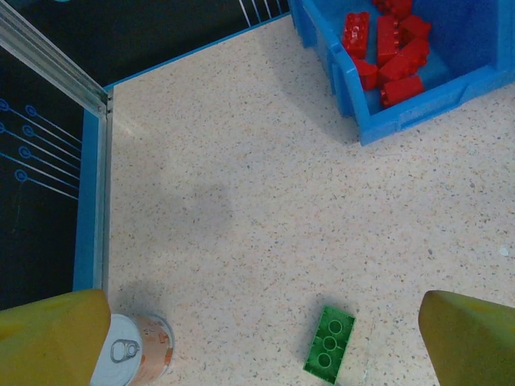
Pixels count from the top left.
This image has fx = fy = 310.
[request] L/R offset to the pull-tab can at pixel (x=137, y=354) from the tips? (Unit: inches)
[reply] 4.9 left
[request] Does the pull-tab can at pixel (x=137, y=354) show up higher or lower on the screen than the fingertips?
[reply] lower
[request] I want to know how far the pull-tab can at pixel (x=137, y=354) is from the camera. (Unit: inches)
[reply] 12.2
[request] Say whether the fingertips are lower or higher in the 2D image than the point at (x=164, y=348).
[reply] higher
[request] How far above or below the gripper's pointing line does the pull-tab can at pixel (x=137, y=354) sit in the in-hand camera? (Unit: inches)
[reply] 8.3 down
